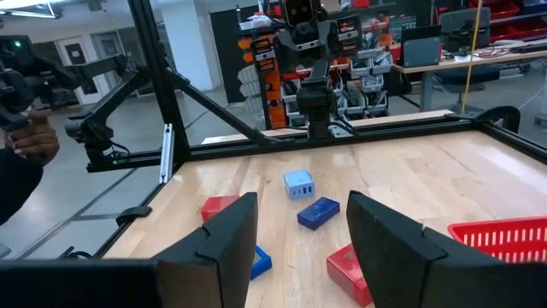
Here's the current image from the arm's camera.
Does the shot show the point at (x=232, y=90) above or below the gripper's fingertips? Above
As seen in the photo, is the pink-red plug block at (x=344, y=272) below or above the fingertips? Below
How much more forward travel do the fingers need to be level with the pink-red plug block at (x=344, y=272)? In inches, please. 5.2 inches
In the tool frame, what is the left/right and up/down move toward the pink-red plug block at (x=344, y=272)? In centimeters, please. Right 6.3 centimeters, down 16.0 centimeters
